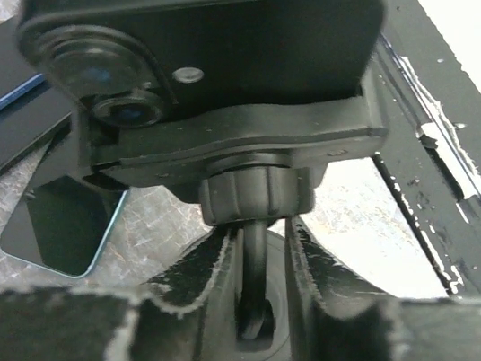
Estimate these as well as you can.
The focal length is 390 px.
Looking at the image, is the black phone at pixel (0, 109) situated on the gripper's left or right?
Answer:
left
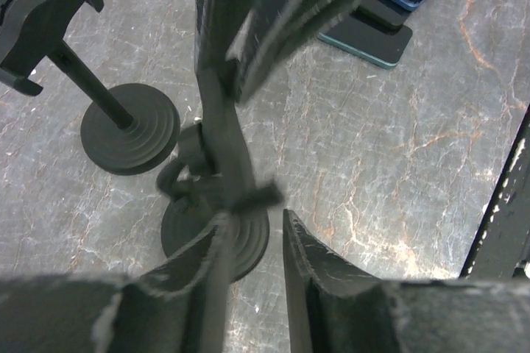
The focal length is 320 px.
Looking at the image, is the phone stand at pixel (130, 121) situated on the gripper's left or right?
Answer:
left
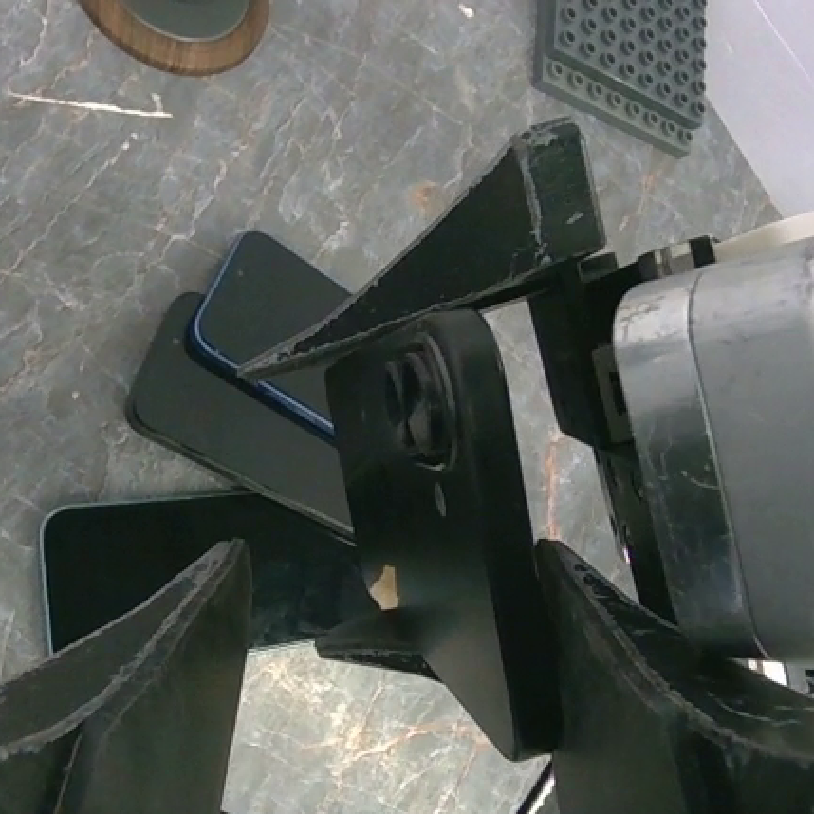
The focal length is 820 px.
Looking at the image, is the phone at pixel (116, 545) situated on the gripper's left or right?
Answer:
left
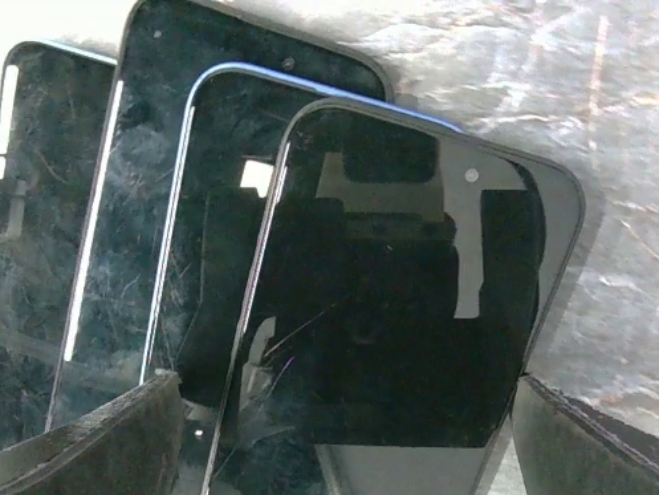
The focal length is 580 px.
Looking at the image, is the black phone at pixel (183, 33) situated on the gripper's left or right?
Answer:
left
